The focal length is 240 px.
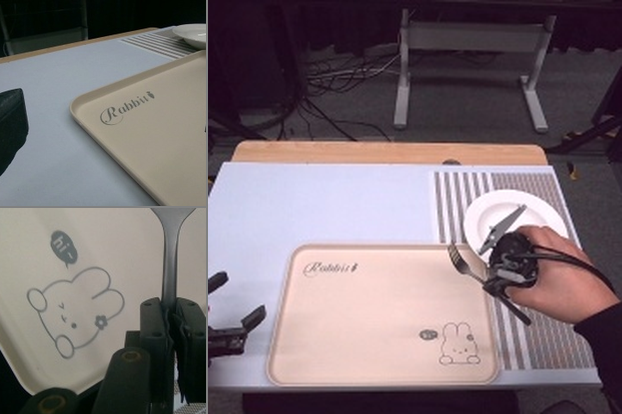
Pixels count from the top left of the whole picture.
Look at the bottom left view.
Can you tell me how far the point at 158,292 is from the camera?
0.664ft

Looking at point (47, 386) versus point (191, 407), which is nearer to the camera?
point (191, 407)

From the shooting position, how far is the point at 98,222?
21.1 cm

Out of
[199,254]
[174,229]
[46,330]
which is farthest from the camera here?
[46,330]

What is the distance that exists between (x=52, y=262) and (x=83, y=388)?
0.11 m

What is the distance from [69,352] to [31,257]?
9.0cm

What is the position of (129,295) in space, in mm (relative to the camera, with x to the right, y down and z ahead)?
(23, -13, 207)

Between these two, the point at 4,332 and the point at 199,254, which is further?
the point at 4,332

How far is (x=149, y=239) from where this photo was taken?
20.4cm

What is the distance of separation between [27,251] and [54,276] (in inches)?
1.27

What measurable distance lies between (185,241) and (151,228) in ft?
0.10

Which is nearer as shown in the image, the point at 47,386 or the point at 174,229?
the point at 174,229

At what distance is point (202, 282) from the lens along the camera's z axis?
19.5 cm

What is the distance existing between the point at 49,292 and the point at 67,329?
3.6 cm

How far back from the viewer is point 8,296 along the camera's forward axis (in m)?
0.23

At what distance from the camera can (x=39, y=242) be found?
0.22m

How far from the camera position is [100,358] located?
0.21 m

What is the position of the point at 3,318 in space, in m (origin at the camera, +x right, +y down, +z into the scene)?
(-0.084, 0.006, 0.227)

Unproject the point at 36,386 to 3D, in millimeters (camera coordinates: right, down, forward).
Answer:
(-55, 66, 223)

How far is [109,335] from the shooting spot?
0.21 m

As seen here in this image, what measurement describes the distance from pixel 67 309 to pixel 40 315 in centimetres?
2.5

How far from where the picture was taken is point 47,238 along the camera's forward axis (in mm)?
219

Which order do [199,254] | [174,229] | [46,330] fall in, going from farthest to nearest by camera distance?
[46,330] > [199,254] > [174,229]
